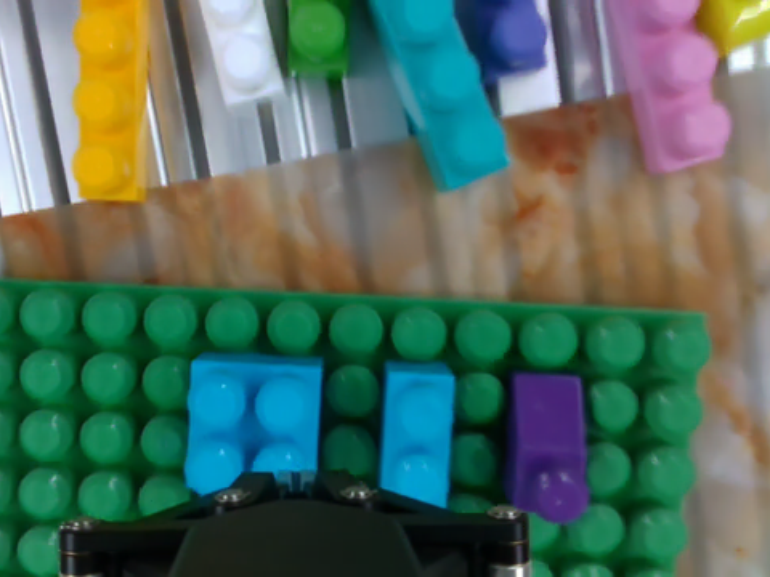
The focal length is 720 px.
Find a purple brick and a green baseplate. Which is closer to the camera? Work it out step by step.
Purple brick: pixel (546, 462), depth: about 34.5 cm
Green baseplate: pixel (87, 350), depth: about 38.8 cm
Compare the depths: 34.5 < 38.8
Answer: purple brick
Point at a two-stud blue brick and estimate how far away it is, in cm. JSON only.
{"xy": [437, 72], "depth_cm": 33.7}
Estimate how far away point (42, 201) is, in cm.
40.9
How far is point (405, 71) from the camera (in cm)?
35.5
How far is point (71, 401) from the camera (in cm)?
39.1
